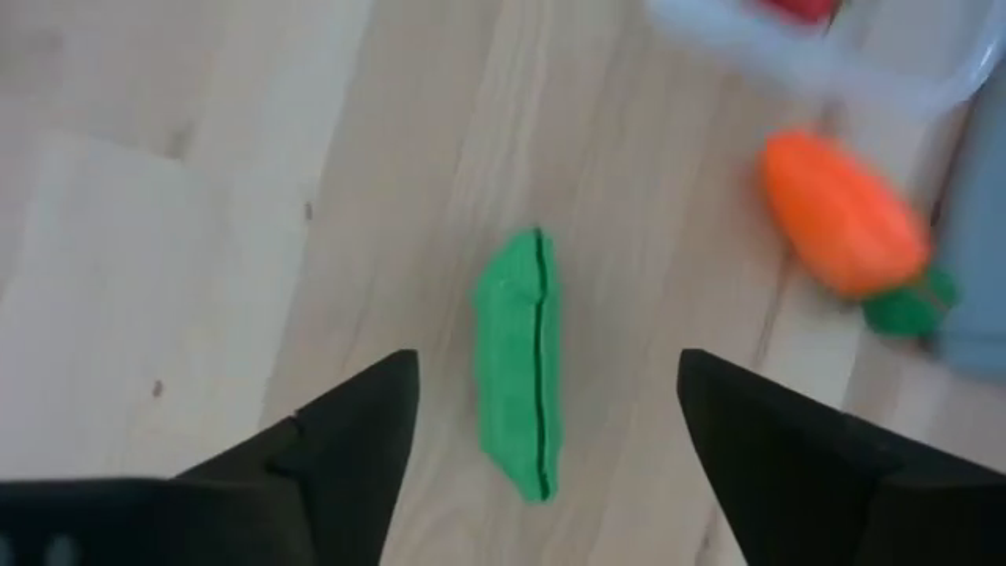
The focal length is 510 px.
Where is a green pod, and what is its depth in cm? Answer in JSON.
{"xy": [519, 363], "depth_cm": 18.3}
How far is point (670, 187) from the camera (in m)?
0.20
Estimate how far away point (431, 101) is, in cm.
19.1
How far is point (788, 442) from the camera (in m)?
0.07
